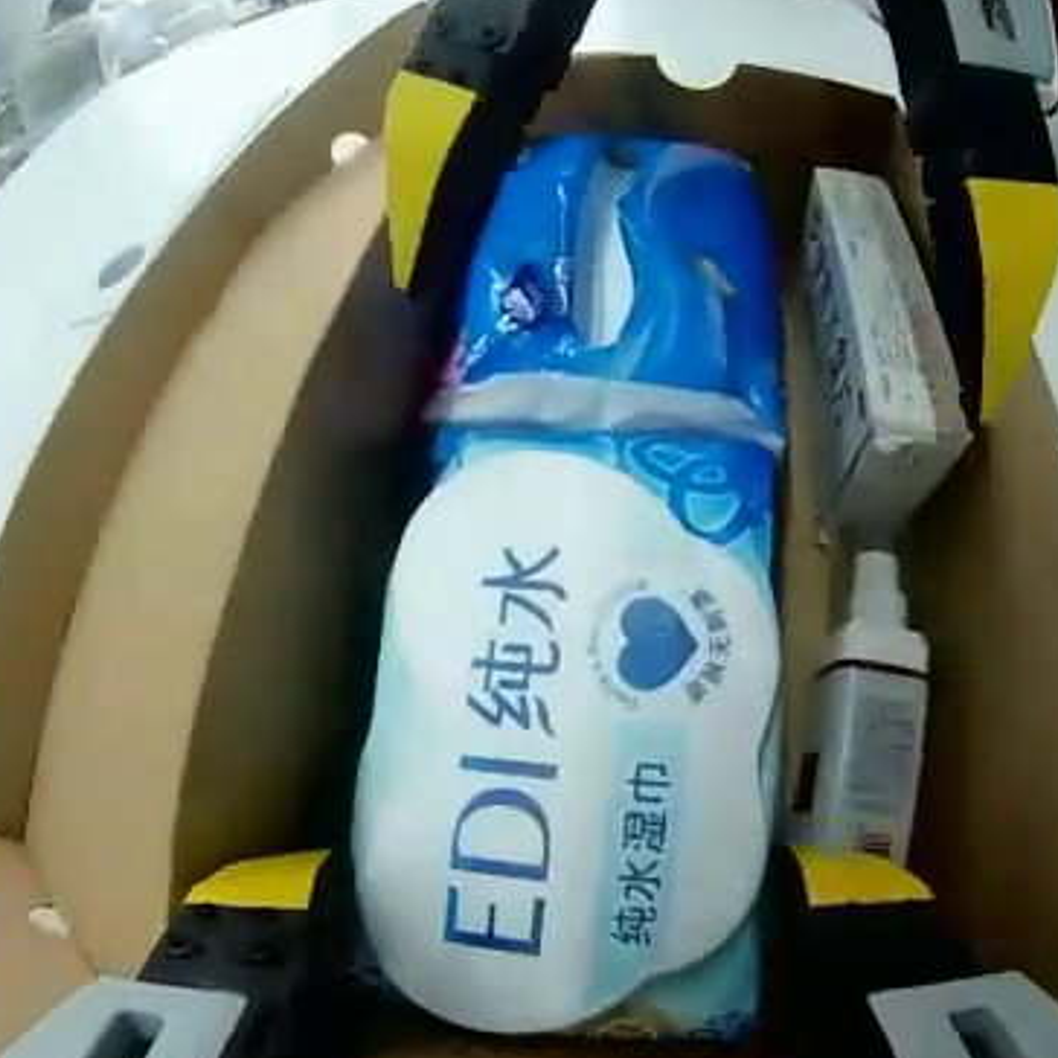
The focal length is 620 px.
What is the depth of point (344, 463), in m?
0.122
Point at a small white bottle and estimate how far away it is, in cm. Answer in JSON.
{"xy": [858, 716], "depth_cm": 13.2}
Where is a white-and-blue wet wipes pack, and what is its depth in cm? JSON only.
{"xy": [574, 704], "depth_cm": 10.5}
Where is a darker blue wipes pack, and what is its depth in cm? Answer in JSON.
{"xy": [637, 280], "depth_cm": 14.6}
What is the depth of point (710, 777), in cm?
10.0
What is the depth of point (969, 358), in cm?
8.8
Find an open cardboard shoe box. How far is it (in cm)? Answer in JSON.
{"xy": [271, 498], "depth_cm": 10.1}
